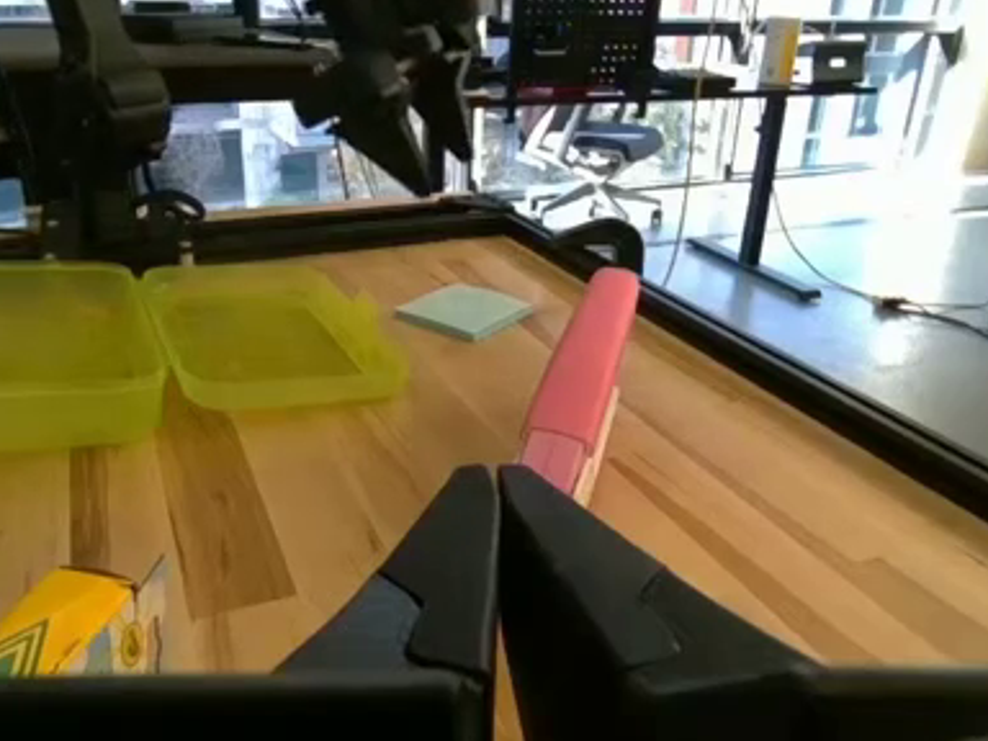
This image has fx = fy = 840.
distance from fingertips to the yellow-green crayon box @ <81, 629>: 16.2cm
